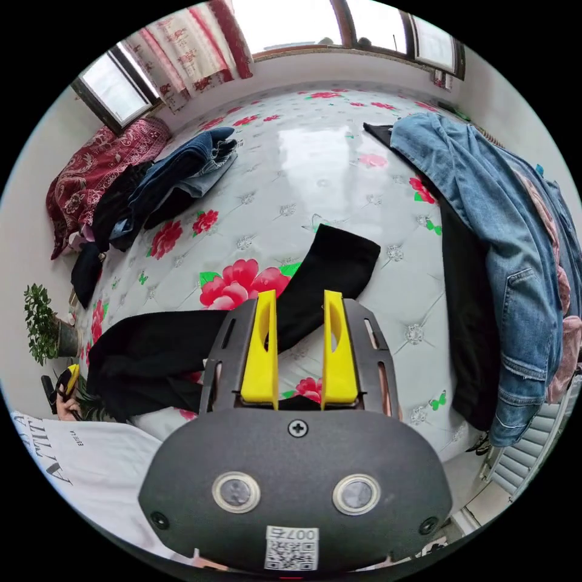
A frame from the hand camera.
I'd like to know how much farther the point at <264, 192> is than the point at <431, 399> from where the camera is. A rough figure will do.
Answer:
195 millimetres
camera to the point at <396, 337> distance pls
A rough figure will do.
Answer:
263 millimetres
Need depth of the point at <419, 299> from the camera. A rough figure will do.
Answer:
271 millimetres
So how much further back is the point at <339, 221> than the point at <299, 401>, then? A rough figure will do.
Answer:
82 millimetres
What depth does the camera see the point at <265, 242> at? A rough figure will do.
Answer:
365 millimetres
